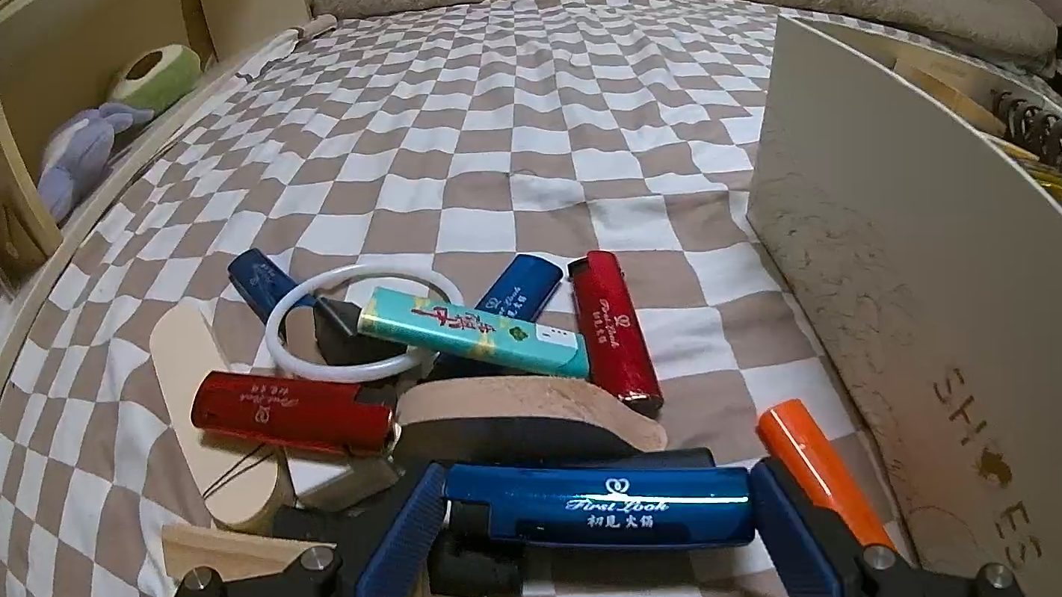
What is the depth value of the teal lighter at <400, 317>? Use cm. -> 14.0
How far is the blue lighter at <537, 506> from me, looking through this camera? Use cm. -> 10.7
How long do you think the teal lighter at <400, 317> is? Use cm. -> 8.0
